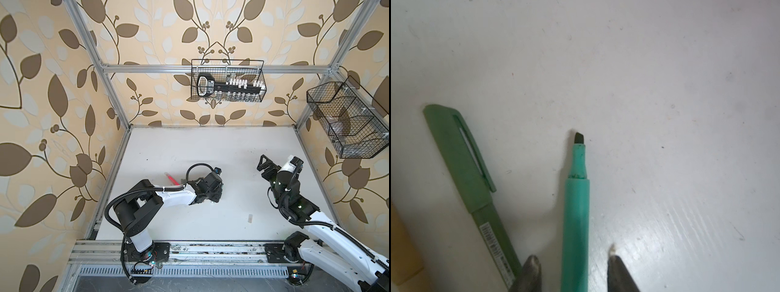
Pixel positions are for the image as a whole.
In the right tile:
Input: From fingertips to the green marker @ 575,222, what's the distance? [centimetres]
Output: 2.2 cm
